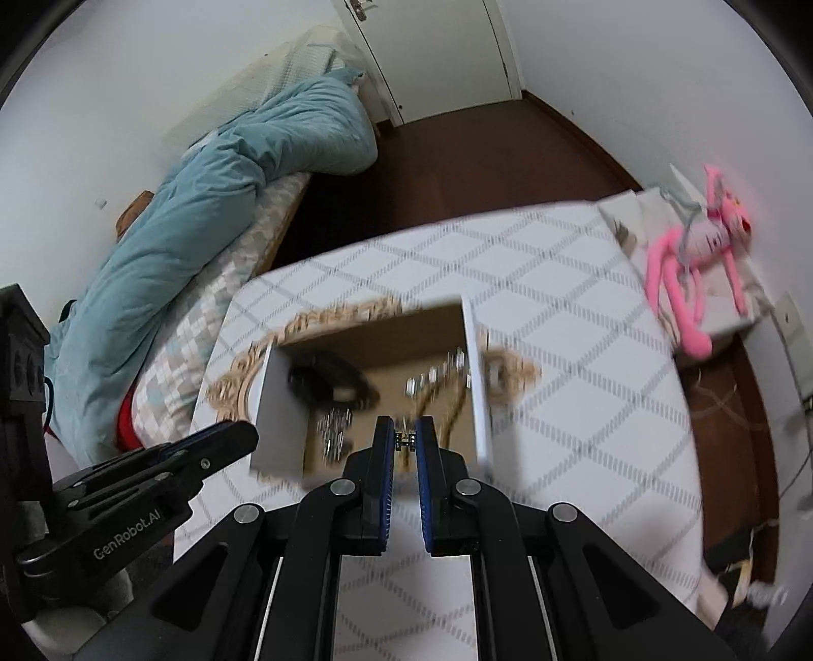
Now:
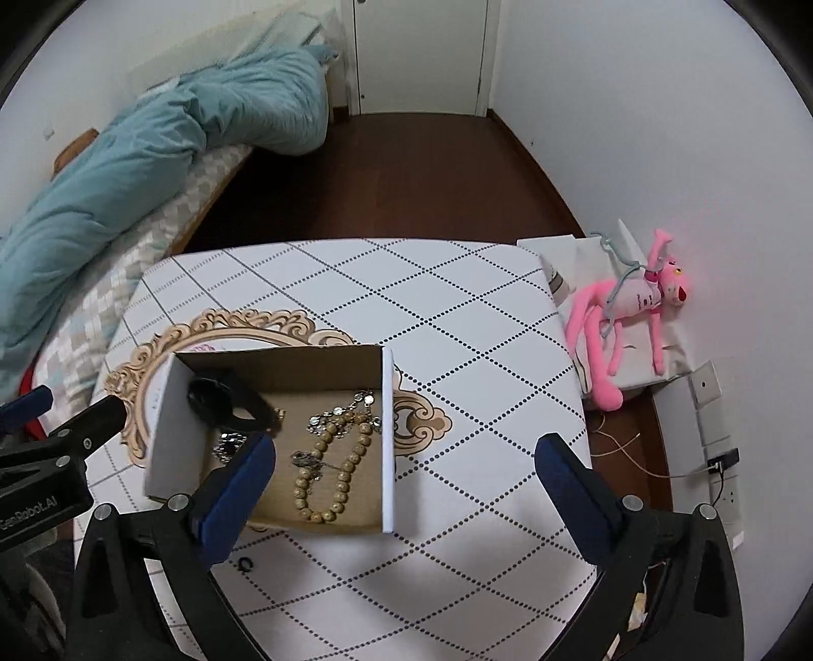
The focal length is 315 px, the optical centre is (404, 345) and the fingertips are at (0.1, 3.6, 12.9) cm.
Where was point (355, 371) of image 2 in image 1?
[444, 333]
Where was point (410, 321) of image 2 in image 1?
[489, 289]
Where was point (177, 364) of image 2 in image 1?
[276, 355]
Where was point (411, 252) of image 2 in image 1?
[479, 226]
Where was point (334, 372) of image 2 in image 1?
[423, 337]
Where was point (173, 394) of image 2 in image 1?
[274, 383]
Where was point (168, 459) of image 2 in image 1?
[273, 446]
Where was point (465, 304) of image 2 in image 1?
[537, 265]
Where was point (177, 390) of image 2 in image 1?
[277, 379]
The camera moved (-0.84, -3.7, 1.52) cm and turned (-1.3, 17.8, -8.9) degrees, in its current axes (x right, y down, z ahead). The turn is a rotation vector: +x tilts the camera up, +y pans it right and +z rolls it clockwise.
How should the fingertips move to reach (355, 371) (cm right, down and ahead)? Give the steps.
Same point in image 1: (444, 333)
Lens distortion: small
Corrected for the turn = (444, 333) rotated by (1.3, -17.8, 8.9) degrees = (348, 324)
Parallax in y = 324 - 371 = -47 px
Pixels from centre = 324 - 345 = -21 px
Depth = (focal length * move down - pixels from centre * move ahead) / parallax = (315 * (-3.7) - (-21) * 1.52) / (-47) = (-1165.5 - (-31.92)) / (-47) = -1133.58 / (-47) = 24.1 cm
Right of the camera = (x - centre x) * depth / focal length = (355 - 404) * 24.1 / 315 = -3.7 cm
Down from the camera = (y - centre y) * depth / focal length = (371 - 345) * 24.1 / 315 = 2.0 cm
Offset = (right, down, depth) - fingertips = (-3.7, 2.0, 24.1) - (0.1, 3.6, 12.9) = (-3.8, -1.6, 11.2) cm
Would the fingertips close on that exact spot? no
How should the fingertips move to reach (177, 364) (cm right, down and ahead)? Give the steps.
Same point in image 1: (276, 355)
Lens distortion: too large to triangulate
Depth: about 20.5 cm
Right of the camera: about -18.3 cm
Down from the camera: about 1.6 cm
Offset = (right, down, depth) - fingertips = (-18.3, 1.6, 20.5) - (0.1, 3.6, 12.9) = (-18.4, -2.0, 7.6) cm
Would the fingertips close on that exact spot? no
